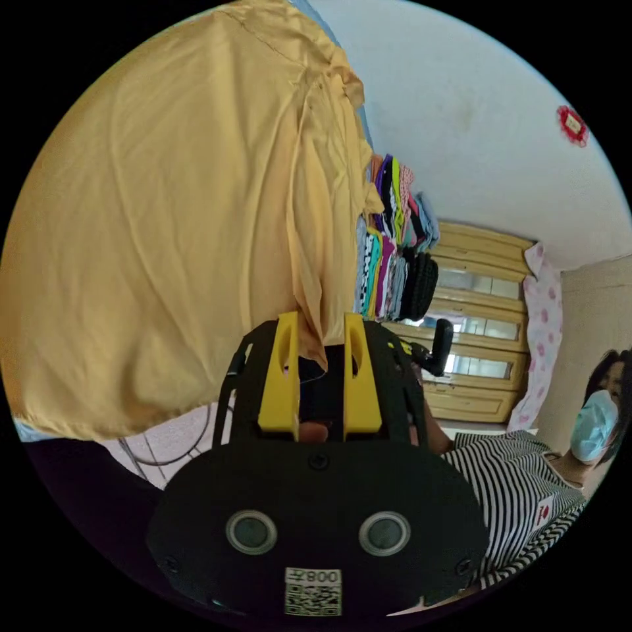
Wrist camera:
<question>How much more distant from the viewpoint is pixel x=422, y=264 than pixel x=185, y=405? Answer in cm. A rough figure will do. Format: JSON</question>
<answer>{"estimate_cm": 84}</answer>
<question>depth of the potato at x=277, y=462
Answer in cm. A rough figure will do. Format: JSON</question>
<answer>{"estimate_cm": null}</answer>
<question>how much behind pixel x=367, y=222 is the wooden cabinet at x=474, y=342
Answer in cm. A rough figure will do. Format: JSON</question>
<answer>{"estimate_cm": 79}</answer>
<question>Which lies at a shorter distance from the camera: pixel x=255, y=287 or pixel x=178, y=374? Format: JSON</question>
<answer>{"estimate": "pixel x=178, y=374"}</answer>
